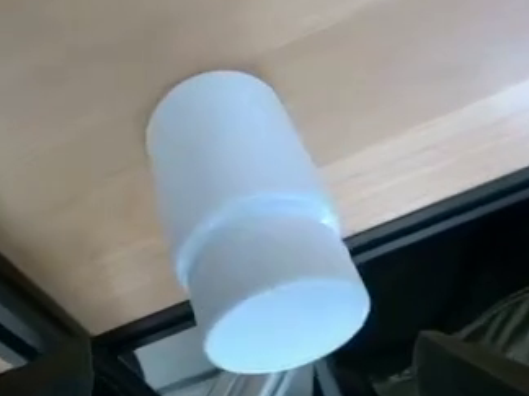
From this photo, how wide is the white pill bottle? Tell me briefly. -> Approximately 3.9 centimetres.
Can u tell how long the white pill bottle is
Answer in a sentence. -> I'd put the white pill bottle at 8.4 centimetres.
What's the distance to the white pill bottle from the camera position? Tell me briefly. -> Roughly 11.9 centimetres from the viewpoint.
